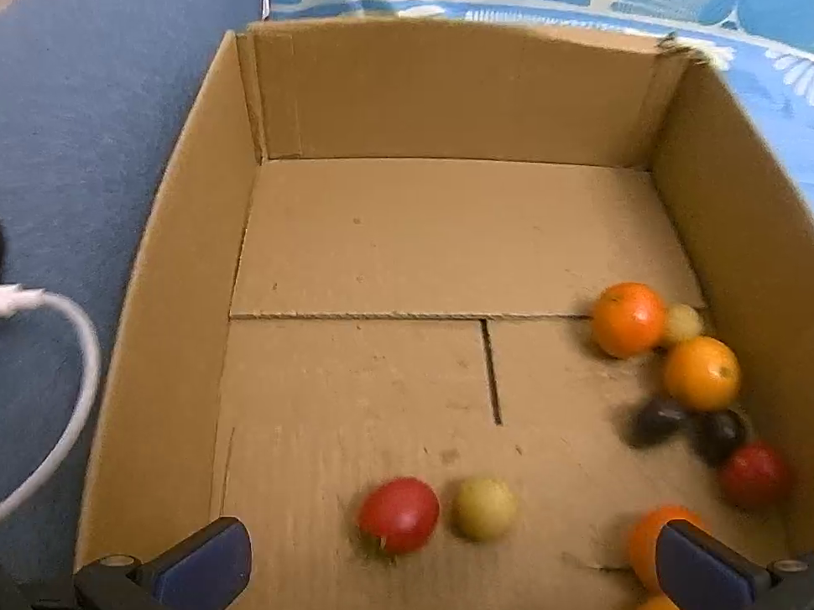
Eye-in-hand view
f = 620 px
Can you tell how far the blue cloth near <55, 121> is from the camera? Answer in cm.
22.9 centimeters

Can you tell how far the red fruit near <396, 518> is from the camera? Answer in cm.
24.4 centimeters

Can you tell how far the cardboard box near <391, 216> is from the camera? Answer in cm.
37.0 centimeters

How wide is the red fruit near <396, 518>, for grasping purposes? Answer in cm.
3.0 centimeters

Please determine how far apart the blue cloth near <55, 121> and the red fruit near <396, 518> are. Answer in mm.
240 millimeters

